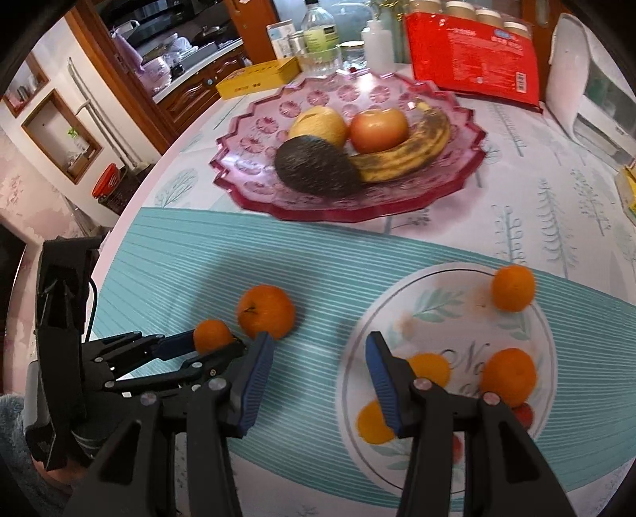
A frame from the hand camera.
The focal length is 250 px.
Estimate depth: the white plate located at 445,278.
Its depth is about 0.186 metres.
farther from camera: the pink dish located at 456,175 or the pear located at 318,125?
The pear is the more distant one.
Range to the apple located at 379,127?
The apple located at 379,127 sits about 0.202 metres away.
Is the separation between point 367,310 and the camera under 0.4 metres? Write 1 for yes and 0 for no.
1
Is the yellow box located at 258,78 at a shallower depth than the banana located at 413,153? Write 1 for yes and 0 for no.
0
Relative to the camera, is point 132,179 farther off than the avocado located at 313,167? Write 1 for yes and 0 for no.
1
